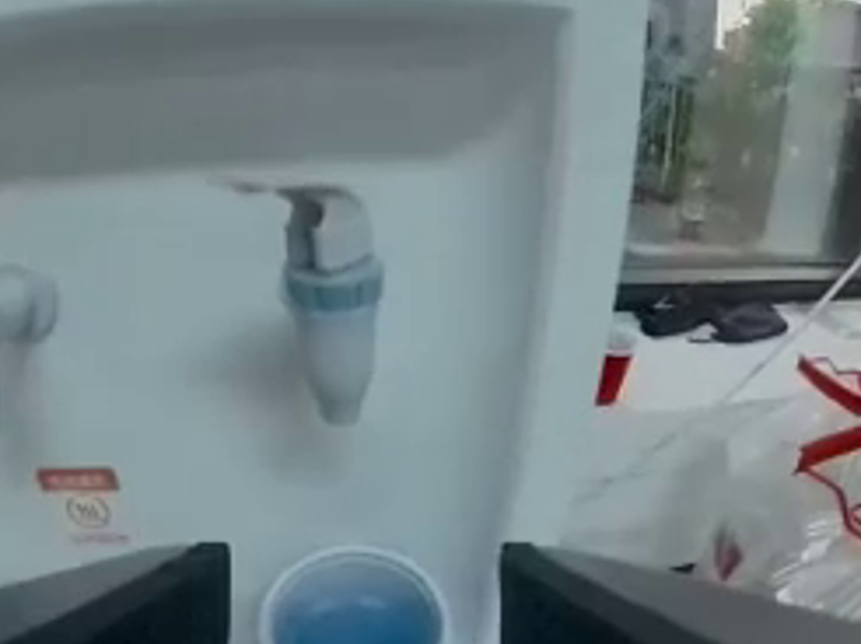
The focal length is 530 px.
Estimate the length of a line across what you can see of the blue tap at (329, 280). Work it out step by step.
Actual size ≈ 5.5 cm
Edge pixels: (298, 186), (366, 388)
Size in pixels = √((366 - 298)² + (388 - 186)²) = 213 px
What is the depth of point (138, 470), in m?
0.19
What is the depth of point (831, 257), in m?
1.01
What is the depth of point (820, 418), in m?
0.42
